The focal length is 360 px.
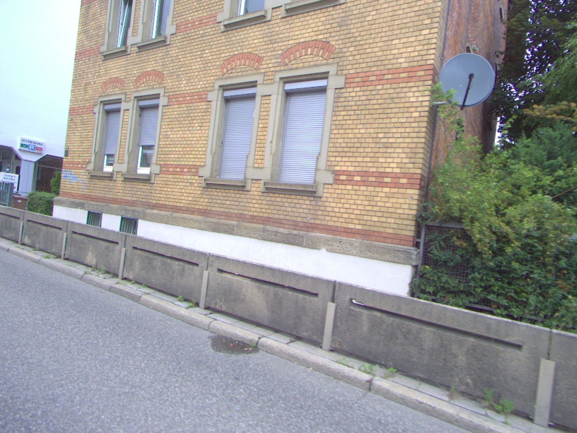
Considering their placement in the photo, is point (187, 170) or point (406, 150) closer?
point (406, 150)

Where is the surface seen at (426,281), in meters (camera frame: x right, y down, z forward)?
(2.10, 0.95, 5.27)

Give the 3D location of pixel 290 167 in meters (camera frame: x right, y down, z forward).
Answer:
(0.04, -0.91, 6.98)

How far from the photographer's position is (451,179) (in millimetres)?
5243

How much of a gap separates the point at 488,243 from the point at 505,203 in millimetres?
696

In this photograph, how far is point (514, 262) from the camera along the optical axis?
4564mm

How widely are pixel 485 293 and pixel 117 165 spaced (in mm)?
9297

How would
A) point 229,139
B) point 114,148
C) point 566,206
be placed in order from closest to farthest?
point 566,206
point 229,139
point 114,148

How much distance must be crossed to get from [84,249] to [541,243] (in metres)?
7.89

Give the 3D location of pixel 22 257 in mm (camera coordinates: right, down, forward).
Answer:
(-5740, 848, 8066)

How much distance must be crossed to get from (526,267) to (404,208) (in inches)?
71.3

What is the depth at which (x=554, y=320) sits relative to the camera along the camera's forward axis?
428 centimetres

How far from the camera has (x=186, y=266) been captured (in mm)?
5584

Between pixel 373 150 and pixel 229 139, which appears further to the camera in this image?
pixel 229 139

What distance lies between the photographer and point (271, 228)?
6.80 meters

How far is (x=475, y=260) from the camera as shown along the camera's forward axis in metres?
4.89

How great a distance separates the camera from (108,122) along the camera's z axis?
10755 millimetres

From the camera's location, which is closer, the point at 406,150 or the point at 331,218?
the point at 406,150

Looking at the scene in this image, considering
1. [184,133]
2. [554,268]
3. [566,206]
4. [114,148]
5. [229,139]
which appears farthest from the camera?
[114,148]

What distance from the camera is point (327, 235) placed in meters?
6.12

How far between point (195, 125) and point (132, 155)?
255 centimetres

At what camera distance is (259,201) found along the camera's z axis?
7.08m

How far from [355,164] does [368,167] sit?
231mm
